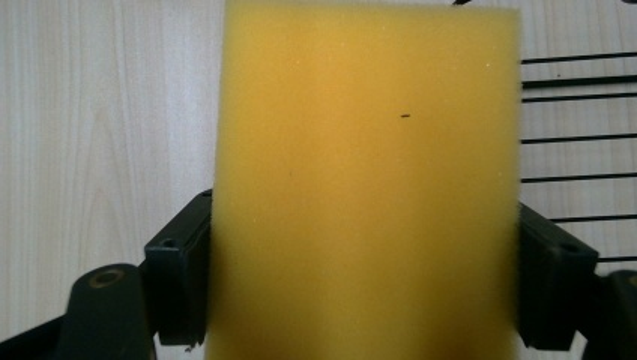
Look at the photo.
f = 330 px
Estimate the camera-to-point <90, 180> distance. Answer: approximately 176 millimetres
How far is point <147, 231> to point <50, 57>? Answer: approximately 113 millimetres
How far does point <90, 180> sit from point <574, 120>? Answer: approximately 264 millimetres
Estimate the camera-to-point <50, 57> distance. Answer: approximately 181 millimetres
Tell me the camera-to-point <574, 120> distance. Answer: approximately 175 millimetres
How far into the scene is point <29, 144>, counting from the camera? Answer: approximately 177 millimetres
